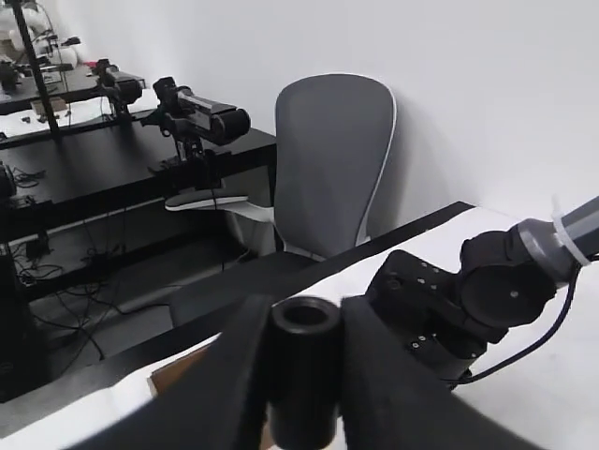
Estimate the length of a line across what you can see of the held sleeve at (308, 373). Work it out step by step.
True span ~ 1.5 cm
Endpoints: (273, 372), (341, 374)
Span in pixels = sqrt((341 - 273)**2 + (374 - 372)**2) = 68 px
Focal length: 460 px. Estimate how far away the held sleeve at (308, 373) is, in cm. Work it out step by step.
Distance = focal length * true span / span in pixels = 460 * 1.5 / 68 = 10.1 cm
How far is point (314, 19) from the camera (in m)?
1.212
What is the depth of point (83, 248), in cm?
245.1
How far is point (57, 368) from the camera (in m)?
1.683
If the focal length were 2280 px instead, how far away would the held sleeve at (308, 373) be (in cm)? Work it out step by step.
Distance = focal length * true span / span in pixels = 2280 * 1.5 / 68 = 50.3 cm
